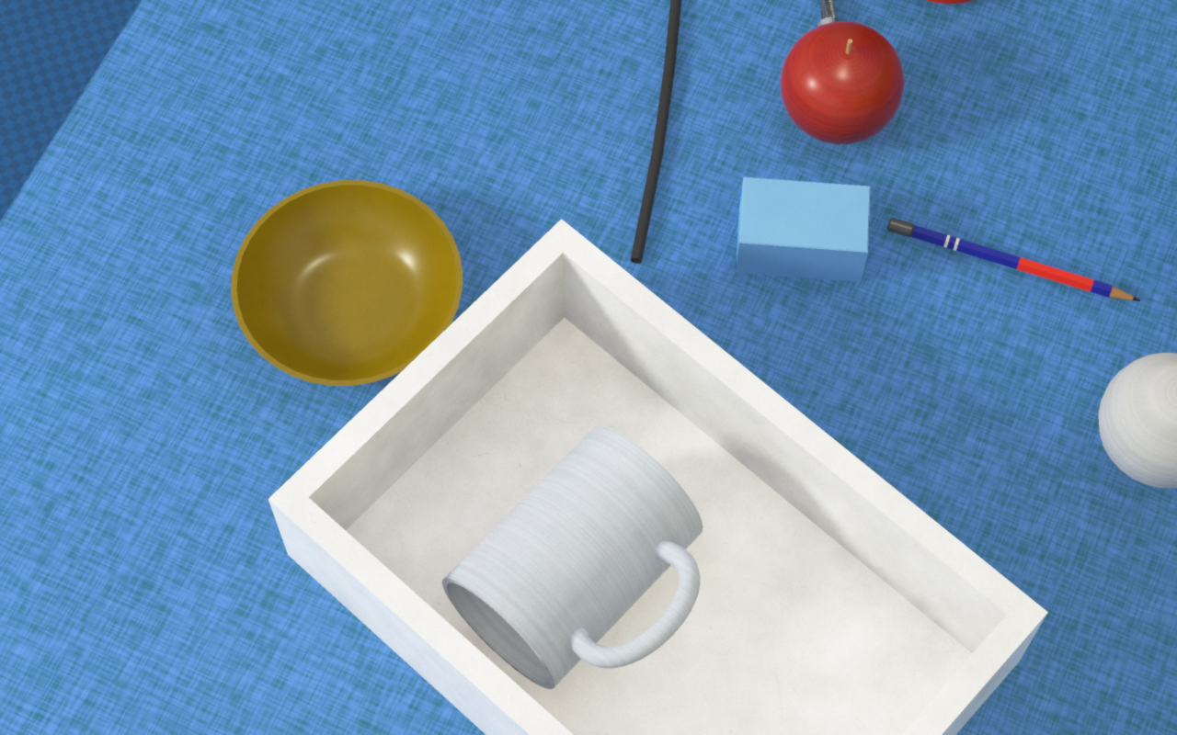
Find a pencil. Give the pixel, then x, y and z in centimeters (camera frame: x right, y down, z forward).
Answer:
(1007,259), at (21.8, -5.6, 116.4)

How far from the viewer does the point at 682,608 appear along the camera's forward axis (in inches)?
39.95

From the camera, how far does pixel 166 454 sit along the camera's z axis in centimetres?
112.5

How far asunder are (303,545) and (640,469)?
0.535ft

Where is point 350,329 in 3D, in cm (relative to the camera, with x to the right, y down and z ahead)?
(-12.2, -2.0, 115.0)

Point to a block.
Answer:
(803, 229)

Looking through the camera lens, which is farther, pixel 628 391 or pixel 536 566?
pixel 628 391

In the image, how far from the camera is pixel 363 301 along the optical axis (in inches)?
45.53

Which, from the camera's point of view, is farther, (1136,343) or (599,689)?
(1136,343)

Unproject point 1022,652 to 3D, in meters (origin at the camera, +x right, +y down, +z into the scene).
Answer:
(0.204, 0.135, 1.053)

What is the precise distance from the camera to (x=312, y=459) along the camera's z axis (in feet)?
3.421

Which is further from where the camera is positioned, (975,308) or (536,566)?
(975,308)

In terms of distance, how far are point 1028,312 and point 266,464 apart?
39.9 centimetres

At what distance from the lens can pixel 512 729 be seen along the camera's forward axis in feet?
3.306

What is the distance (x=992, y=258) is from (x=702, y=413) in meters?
0.183

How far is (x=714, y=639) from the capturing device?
1081 mm

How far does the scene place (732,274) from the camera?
1168 millimetres

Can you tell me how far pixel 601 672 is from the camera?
1074mm

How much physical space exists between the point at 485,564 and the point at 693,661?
121 millimetres
